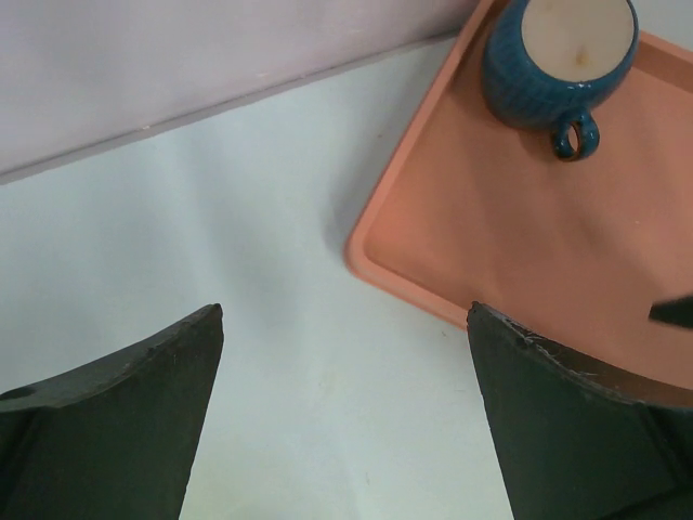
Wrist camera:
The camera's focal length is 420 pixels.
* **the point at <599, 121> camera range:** 295 mm
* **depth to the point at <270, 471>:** 294 mm
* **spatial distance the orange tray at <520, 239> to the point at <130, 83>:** 275 mm
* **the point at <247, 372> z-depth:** 299 mm
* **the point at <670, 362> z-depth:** 282 mm
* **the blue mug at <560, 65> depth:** 233 mm
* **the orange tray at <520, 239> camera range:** 289 mm
